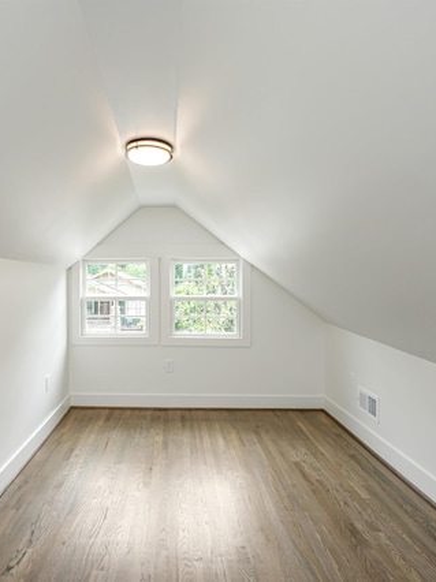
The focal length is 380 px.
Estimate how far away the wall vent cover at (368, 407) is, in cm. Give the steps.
Edge pixels: (359, 387), (378, 421)
True size ≈ 32.4 cm
Size in pixels = √((378 - 359)² + (421 - 387)²) = 39 px
Depth = focal length × true size / size in pixels = 380 × 32.4 / 39 = 315.7 cm
